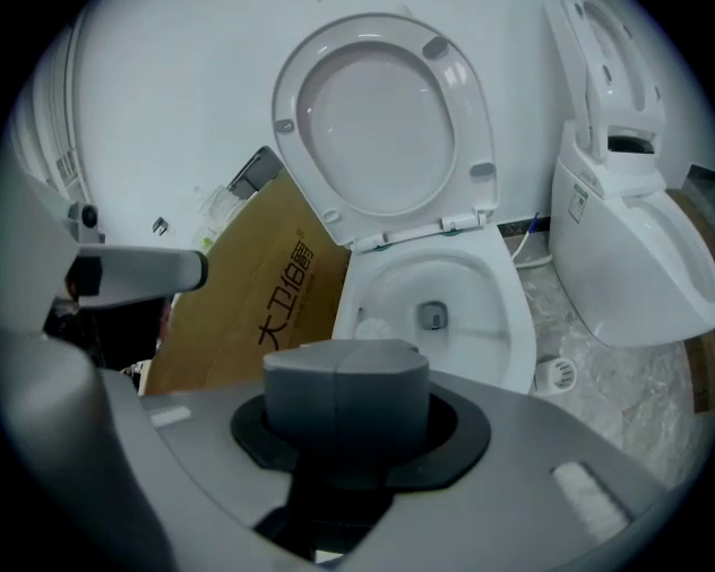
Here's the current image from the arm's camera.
Looking at this photo, what's the depth of the spot at (419, 130)? Answer in metres. -> 0.198
Looking at this photo, what's the depth of the spot at (491, 279)? Answer in metres. -> 0.255
Looking at this photo, what's the depth of the spot at (354, 279)? Answer in metres. -> 0.401
Looking at this photo, what's the depth of the spot at (345, 304)? Answer in metres. -> 0.372
Looking at this photo, what's the depth of the spot at (251, 299)? Answer in metres. -> 0.375
Looking at this photo, what's the depth of the spot at (235, 250)? Answer in metres. -> 0.350
Between the spot at (491, 279) and the spot at (354, 279), what's the distance? Answer in metres. -> 0.284
Need depth of the spot at (445, 248) from the camera. Answer in metres. -> 0.326
